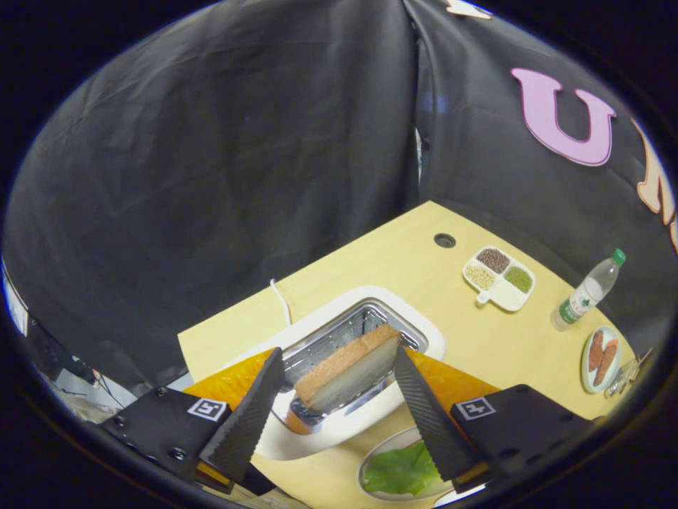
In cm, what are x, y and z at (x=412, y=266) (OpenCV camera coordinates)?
(15.0, 2.6, 45.4)

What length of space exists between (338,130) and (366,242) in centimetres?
36.1

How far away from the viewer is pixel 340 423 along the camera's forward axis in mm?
119

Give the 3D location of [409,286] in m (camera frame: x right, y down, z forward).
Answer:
(0.132, 0.068, 0.412)

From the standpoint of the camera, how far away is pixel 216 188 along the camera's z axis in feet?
1.55

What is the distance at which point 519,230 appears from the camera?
539 mm

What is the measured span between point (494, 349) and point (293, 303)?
367 millimetres

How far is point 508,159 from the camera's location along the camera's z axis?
45.3 cm

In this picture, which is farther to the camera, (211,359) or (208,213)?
(208,213)

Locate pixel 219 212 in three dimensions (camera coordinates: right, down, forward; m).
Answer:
(-0.297, -0.122, 0.512)

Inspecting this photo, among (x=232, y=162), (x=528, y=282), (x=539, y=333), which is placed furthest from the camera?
(x=232, y=162)

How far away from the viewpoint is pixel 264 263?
2.245ft

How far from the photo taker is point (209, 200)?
1.572 feet

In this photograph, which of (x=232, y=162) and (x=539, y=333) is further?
(x=232, y=162)

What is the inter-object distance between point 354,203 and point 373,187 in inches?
3.39

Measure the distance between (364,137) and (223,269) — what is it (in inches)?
23.39

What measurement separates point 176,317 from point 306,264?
50.2 cm

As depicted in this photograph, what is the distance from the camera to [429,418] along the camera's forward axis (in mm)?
65

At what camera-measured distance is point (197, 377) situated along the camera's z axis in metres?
0.28

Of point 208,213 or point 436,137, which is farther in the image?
point 436,137

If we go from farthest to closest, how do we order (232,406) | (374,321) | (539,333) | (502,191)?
1. (502,191)
2. (539,333)
3. (374,321)
4. (232,406)

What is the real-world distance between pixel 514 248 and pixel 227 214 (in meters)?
0.74

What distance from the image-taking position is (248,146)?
1.500ft
